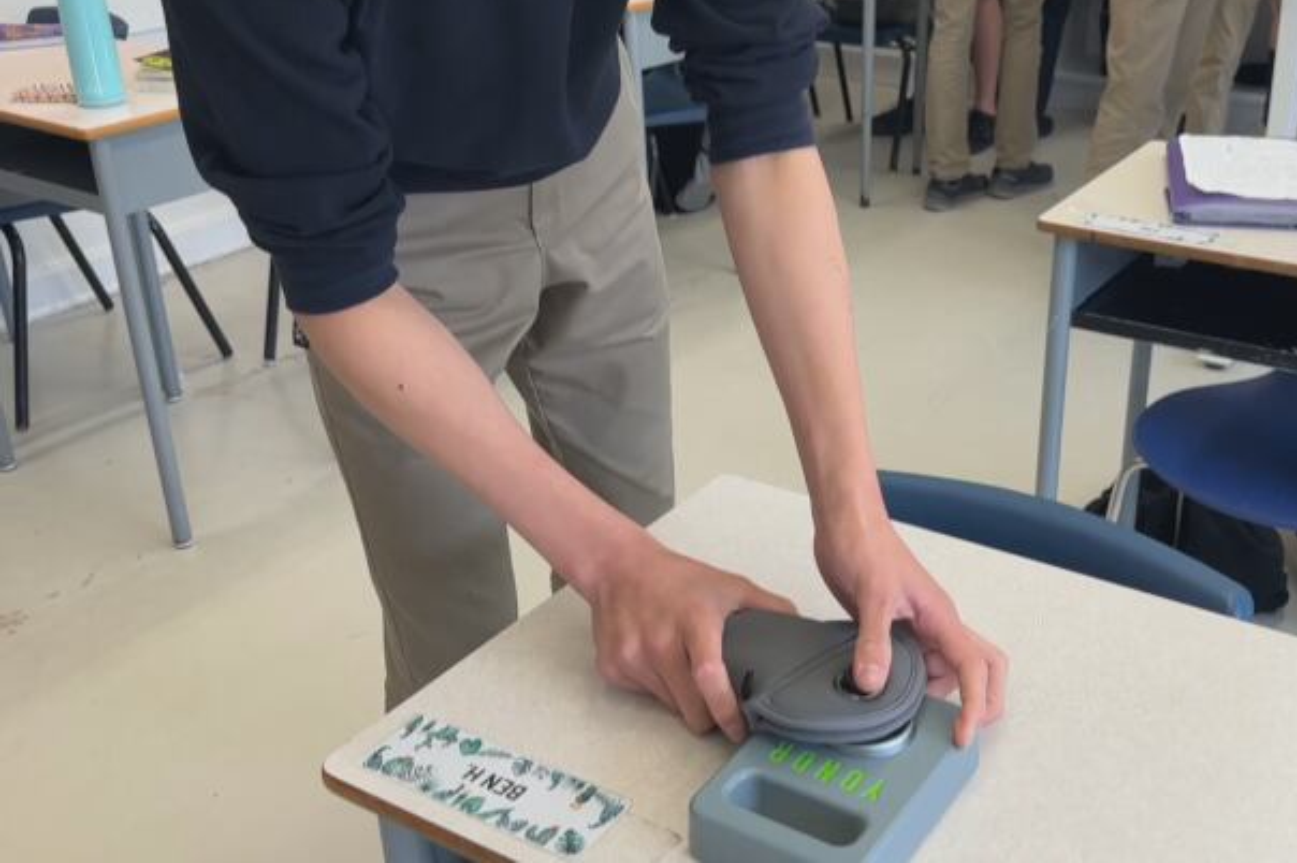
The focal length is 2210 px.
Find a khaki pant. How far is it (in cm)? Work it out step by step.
Position in the image: (563, 363)
Edge pixels: (387, 703), (632, 80)
Size in the image = sqrt((632 - 387)**2 + (703 - 80)**2) = 669 px
Physical size ~ 63.0 cm
Depth = focal length * physical size / size in the image = 2210 * 63.0 / 669 = 208.1 cm
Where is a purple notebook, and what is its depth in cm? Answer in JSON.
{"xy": [1252, 209], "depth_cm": 262.2}
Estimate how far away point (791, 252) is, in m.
1.916
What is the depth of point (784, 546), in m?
1.950
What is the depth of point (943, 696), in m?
1.731
